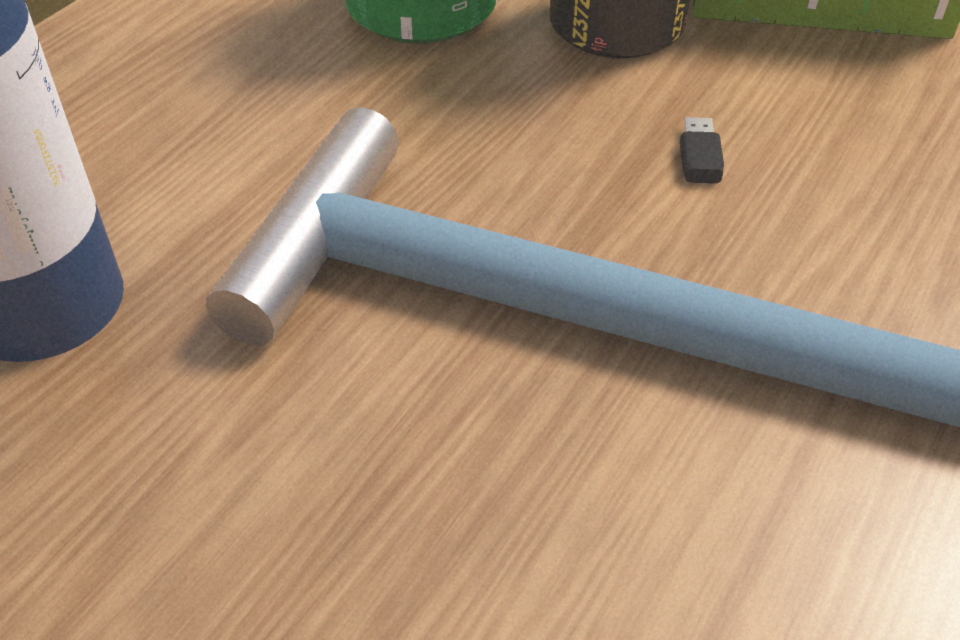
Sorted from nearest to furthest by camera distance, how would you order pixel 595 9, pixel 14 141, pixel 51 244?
1. pixel 14 141
2. pixel 51 244
3. pixel 595 9

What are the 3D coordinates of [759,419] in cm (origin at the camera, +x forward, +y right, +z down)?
(36.1, 9.5, 3.4)

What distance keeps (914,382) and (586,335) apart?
11.1cm

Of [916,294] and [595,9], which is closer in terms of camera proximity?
[916,294]

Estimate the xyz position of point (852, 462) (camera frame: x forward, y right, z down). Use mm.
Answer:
(349, 122, 47)

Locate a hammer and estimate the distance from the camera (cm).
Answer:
(554, 286), 37.3 cm

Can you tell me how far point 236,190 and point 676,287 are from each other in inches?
7.38

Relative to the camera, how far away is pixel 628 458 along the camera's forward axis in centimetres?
35.0

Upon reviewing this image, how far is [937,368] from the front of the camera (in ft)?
1.129

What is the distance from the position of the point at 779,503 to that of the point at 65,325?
0.249 metres

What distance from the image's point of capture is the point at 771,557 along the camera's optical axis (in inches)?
12.82

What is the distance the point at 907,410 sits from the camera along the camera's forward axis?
1.155 feet

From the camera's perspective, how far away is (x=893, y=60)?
0.502 meters

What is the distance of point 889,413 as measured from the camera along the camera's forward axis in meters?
0.363

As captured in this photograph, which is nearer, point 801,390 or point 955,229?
point 801,390

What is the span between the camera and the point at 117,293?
393 millimetres

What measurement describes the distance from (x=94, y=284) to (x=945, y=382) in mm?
289

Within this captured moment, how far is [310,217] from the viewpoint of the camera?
0.392 m
